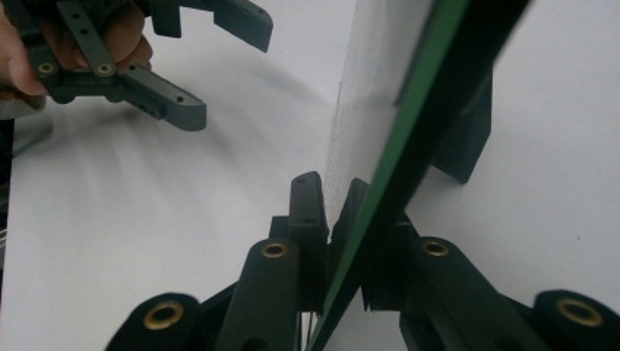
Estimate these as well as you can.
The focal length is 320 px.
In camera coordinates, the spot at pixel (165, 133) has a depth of 247 millimeters.
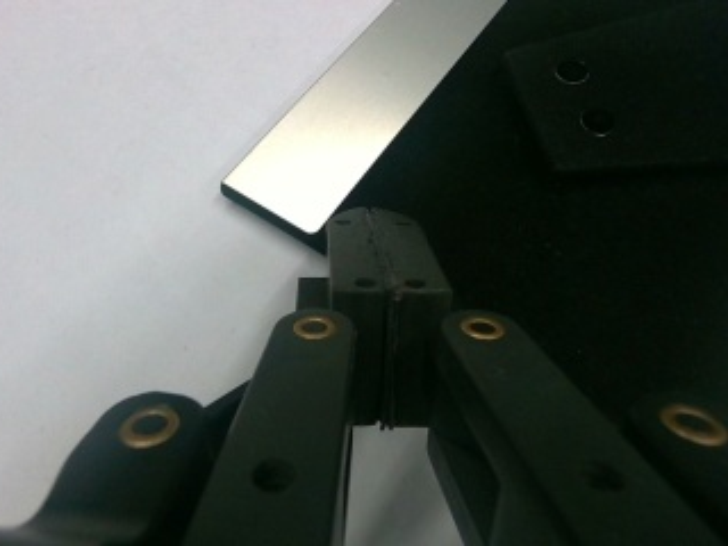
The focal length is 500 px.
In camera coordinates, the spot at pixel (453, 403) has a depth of 74 millimeters.
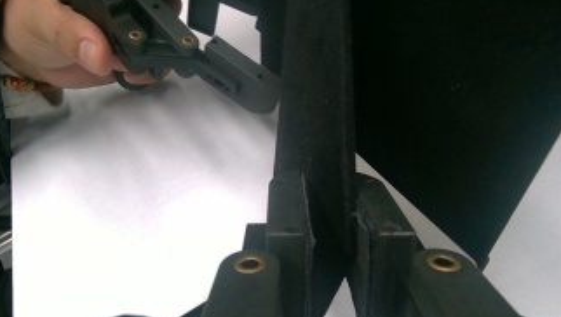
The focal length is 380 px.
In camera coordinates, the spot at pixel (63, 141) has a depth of 280 millimeters.
